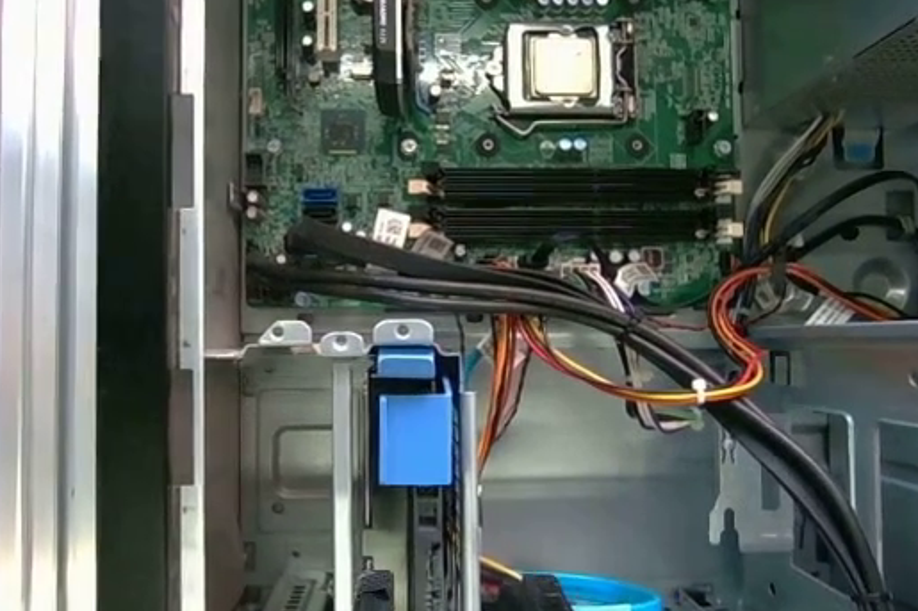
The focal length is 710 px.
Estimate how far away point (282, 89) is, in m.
0.347
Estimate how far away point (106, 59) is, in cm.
18.8
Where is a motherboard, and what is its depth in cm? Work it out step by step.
Pixel: (487, 77)
Opposite edges: (245, 96), (733, 96)
Apparent size = 733 - 245 = 488 px
Physical size ~ 24.4 cm
Depth = focal length * physical size / apparent size = 710 * 24.4 / 488 = 35.5 cm
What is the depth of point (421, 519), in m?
0.208
